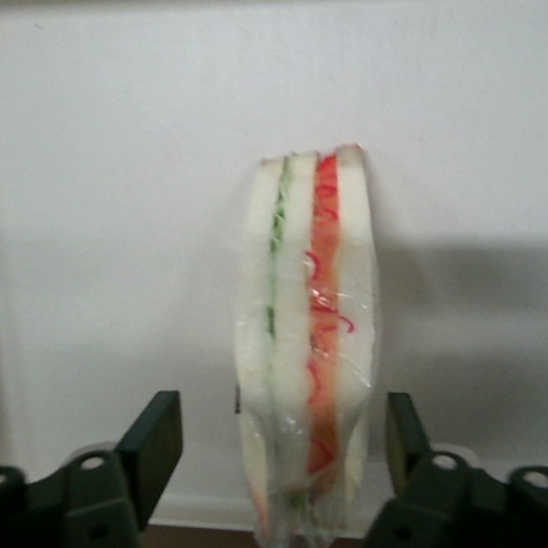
- range to the sandwich from gripper tips: 26 millimetres
- TCP delta to the tray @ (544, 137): right 108 millimetres, up 94 millimetres, forward 60 millimetres
